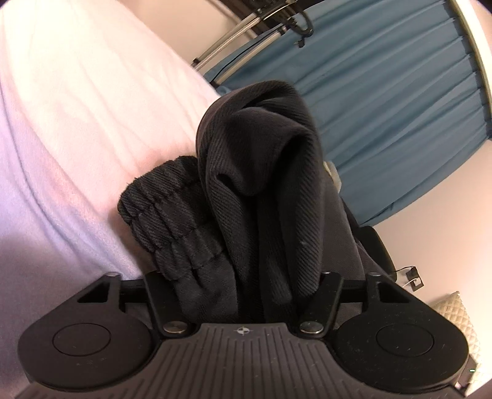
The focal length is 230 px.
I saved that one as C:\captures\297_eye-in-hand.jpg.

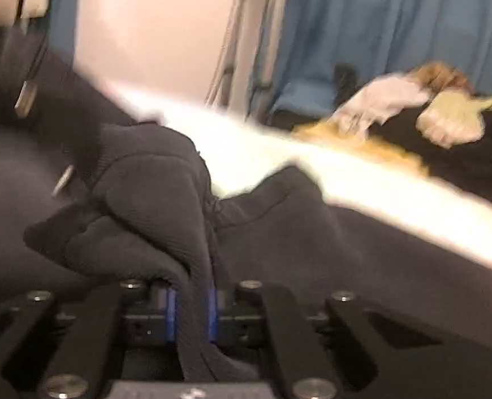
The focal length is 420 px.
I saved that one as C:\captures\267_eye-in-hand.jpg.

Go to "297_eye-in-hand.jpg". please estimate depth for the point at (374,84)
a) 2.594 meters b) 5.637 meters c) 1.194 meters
c)
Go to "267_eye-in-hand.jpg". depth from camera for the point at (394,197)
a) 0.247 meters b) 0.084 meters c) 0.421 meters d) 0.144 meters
c)
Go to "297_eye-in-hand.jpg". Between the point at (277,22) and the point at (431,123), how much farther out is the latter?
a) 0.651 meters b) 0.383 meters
b)
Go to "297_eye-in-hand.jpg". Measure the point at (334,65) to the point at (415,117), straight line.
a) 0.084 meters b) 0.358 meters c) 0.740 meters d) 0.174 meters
c)
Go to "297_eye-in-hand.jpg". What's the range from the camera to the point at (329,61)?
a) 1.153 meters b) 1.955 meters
a)
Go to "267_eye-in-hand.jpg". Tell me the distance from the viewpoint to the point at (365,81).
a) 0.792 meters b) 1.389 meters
b)
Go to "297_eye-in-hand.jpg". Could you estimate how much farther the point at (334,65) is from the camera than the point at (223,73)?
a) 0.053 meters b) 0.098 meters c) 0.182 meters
c)
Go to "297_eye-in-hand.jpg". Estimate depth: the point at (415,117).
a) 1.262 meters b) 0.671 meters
a)
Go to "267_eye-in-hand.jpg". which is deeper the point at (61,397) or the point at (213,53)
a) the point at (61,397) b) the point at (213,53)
b)
